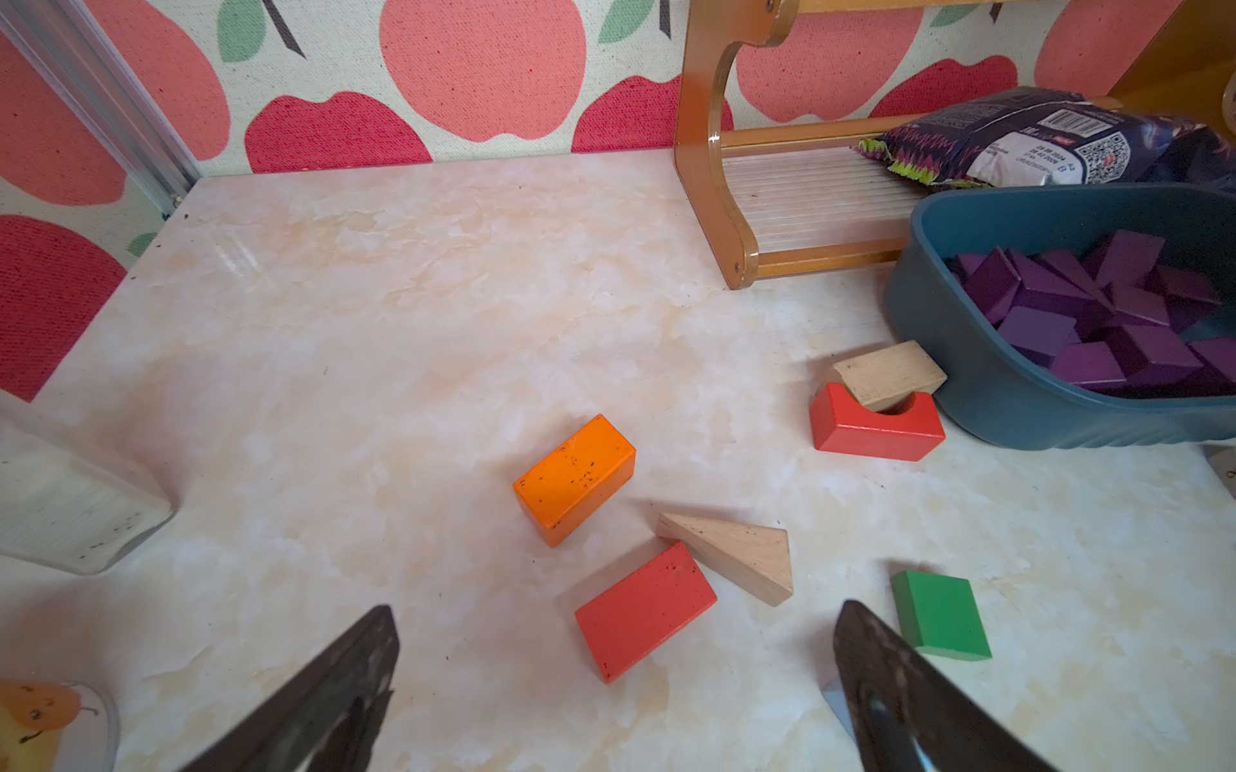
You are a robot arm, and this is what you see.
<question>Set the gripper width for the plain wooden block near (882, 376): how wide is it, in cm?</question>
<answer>About 3.2 centimetres, judging by the image.</answer>
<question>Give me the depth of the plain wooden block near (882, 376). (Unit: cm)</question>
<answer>The depth is 24.9 centimetres.</answer>
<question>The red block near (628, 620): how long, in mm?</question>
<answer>It's 59 millimetres long.</answer>
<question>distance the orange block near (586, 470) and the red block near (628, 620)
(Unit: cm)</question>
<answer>Straight line: 6.6 centimetres.</answer>
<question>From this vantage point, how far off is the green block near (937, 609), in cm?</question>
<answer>19.5 centimetres or so.</answer>
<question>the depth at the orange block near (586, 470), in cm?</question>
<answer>I'd estimate 21.8 centimetres.</answer>
